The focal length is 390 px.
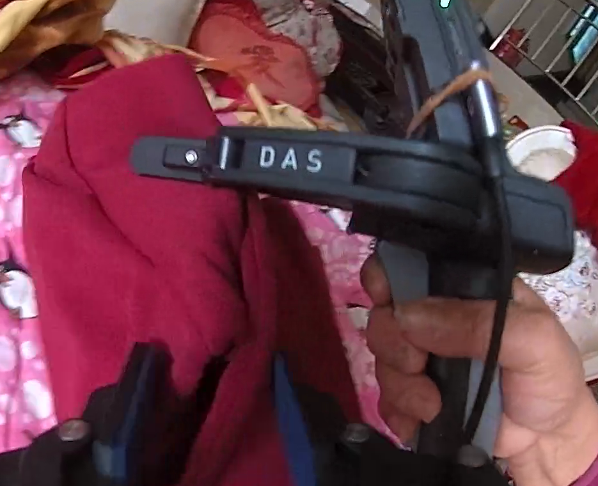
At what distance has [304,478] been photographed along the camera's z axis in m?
0.075

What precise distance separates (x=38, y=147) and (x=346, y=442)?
303 millimetres

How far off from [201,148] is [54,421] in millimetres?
192

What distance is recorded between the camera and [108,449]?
6.6cm

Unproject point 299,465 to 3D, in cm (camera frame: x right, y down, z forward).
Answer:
(0.2, 5.1, 8.0)

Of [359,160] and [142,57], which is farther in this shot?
[142,57]

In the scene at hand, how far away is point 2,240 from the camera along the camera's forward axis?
0.712ft

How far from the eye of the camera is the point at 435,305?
127mm

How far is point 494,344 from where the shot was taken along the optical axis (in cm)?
10.9

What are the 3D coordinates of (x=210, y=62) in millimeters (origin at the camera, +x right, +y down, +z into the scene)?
(-123, -276, 539)

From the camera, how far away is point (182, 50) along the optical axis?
0.535 metres

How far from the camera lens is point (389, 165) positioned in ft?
0.304

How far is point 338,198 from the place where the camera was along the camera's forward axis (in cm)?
9.6

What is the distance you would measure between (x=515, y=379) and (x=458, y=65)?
104 mm

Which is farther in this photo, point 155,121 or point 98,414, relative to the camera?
point 155,121

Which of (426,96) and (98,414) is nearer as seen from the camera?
(98,414)

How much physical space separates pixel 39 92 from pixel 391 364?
1.196ft

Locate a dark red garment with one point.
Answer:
(150, 267)
